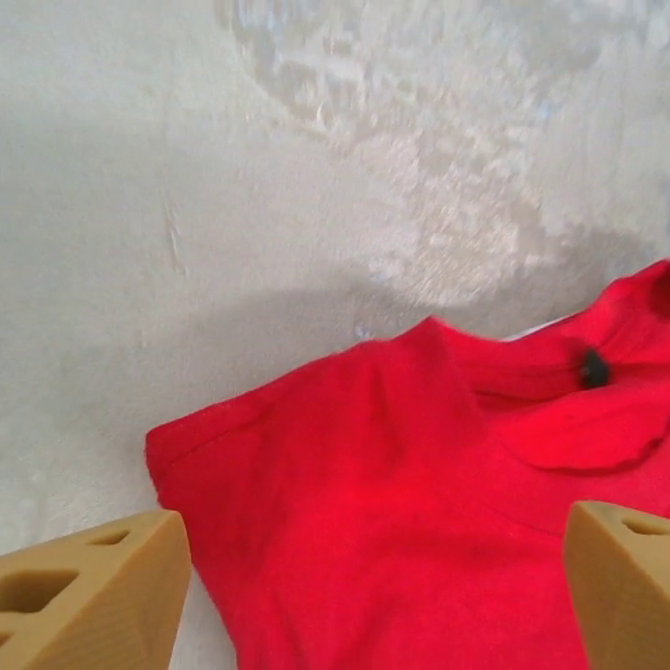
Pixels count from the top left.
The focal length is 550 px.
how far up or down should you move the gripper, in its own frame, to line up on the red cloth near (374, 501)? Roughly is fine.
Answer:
It's 4 cm down in the gripper's frame.
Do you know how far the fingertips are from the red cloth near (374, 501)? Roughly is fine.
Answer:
The gap is 6 cm.
